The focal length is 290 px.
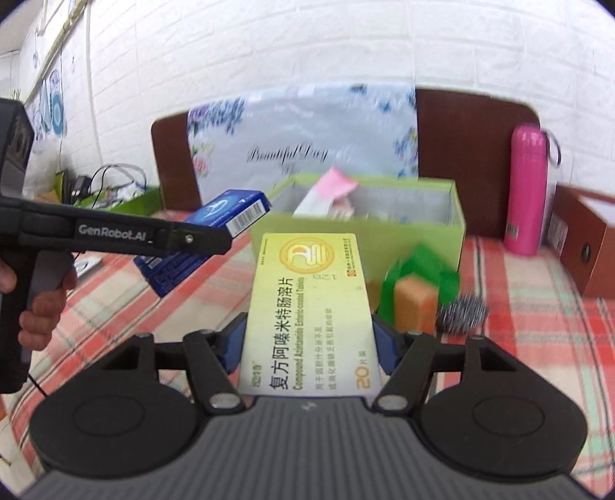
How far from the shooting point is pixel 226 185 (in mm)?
598

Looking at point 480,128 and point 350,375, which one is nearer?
point 350,375

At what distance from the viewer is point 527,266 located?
1.065ft

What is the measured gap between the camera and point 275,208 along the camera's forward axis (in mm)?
437

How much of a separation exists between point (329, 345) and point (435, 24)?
48.8cm

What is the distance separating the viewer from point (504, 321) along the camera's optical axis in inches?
10.21

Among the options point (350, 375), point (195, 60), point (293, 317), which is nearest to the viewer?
point (350, 375)

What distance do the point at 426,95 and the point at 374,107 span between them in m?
0.087

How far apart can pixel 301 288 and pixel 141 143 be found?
2.593ft

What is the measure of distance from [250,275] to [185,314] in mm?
109

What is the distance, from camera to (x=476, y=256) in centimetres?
36.9

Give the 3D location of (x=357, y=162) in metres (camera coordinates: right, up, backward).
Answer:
(0.082, 0.149, -0.464)

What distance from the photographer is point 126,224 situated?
10.6cm

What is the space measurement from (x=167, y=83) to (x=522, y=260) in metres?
0.821

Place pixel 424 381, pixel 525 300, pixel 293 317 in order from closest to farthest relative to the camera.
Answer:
pixel 424 381 < pixel 293 317 < pixel 525 300

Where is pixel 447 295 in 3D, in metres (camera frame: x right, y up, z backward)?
(0.132, -0.042, -0.246)

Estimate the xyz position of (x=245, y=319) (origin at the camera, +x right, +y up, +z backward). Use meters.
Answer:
(-0.029, -0.032, -0.126)

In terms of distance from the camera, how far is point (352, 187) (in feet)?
1.404

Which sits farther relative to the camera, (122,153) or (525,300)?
(122,153)

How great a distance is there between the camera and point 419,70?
368mm

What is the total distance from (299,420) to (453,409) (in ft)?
0.109

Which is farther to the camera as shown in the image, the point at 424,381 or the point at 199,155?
the point at 199,155

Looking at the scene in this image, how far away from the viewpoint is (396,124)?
16.06 inches
